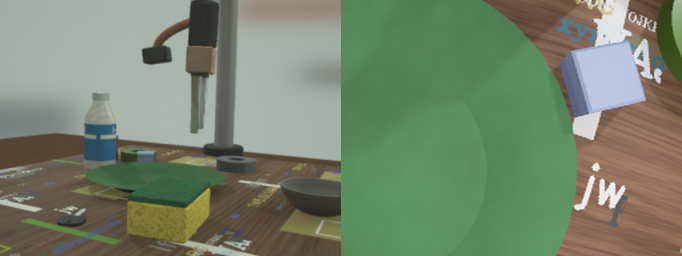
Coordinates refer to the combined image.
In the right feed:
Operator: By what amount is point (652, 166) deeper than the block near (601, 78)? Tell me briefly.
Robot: 1.2 inches more distance.
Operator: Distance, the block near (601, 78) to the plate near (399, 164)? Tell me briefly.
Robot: Looks like 4.3 inches.
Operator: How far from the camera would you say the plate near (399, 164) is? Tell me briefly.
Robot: About 6.8 inches from the camera.
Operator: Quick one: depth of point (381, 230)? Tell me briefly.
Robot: I'd say 6.7 inches.
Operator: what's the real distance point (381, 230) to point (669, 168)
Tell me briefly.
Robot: About 6.5 inches apart.
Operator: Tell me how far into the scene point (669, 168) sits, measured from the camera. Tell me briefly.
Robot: I'd estimate 7.3 inches.
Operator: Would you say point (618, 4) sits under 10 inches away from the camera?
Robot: Yes.
